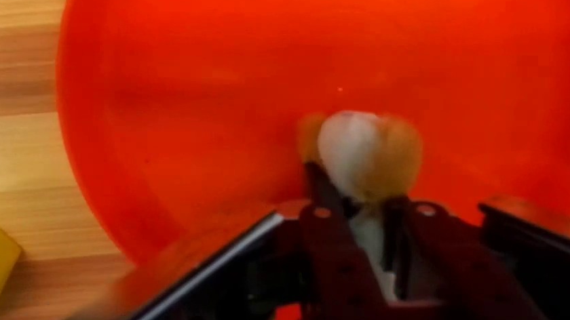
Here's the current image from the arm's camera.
- From the camera, how far is the animal plush toy at column 368, row 158?
- 6.0 inches
- Give me the depth of pixel column 478, row 11.
- 6.7 inches
- Checking: how far is pixel column 8, row 7 from my camera right now?
- 6.6 inches
- Let me know the depth of pixel column 503, row 112.
- 7.2 inches
